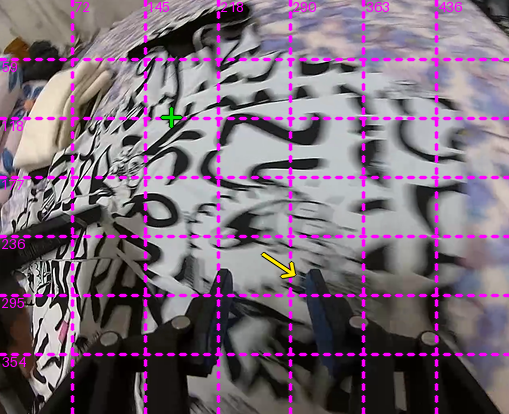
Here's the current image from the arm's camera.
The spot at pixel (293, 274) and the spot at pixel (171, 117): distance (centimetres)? 26.5
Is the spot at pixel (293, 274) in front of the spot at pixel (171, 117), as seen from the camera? Yes.
